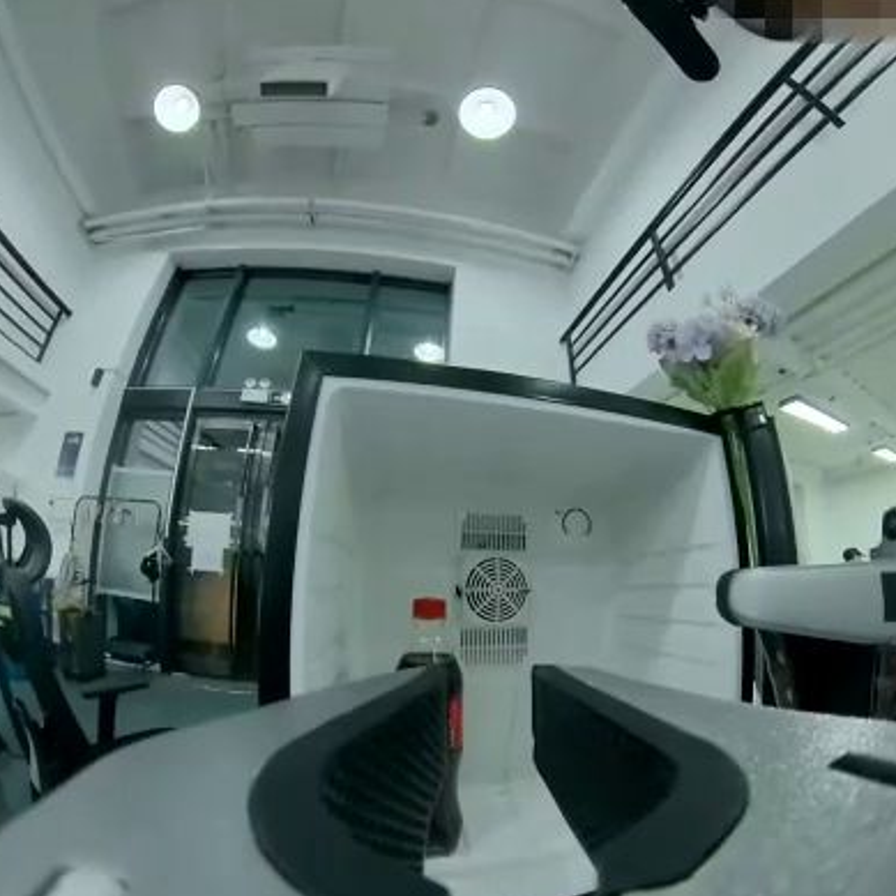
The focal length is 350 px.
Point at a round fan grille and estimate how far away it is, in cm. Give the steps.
Position in the image: (496, 590)
Edge pixels: (497, 558), (497, 623)
Span in pixels = 623 - 558 = 65 px
Real span ~ 8.4 cm
Distance = focal length * real span / span in pixels = 350 * 8.4 / 65 = 45.2 cm
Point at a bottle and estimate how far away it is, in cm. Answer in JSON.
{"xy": [431, 611], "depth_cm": 29.1}
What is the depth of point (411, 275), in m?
3.462
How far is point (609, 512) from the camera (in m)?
0.510
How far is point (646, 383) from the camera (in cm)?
250.3
